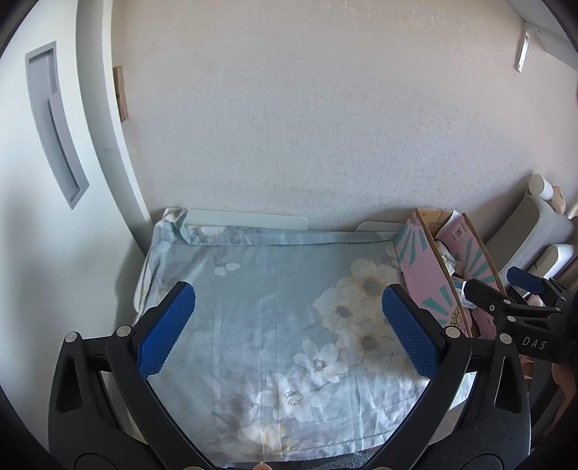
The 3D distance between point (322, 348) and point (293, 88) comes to 34 cm.
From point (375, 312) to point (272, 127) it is 31 cm.
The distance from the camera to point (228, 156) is 32 cm.
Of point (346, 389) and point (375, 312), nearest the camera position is point (346, 389).
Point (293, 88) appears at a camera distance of 24 cm.
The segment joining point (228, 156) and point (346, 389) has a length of 37 cm.
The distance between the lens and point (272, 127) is 28 cm.
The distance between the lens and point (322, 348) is 27 cm.
